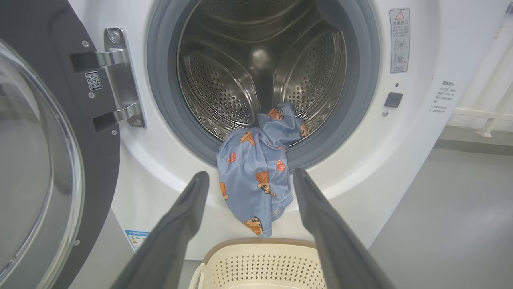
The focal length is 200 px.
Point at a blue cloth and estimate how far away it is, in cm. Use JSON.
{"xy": [251, 159], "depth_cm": 35.9}
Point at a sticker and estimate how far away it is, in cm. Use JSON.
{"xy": [399, 14], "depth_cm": 24.3}
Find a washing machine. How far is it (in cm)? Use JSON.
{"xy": [136, 77], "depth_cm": 28.3}
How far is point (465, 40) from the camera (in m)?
0.24
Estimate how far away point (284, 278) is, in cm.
49.1
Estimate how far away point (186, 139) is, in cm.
33.6
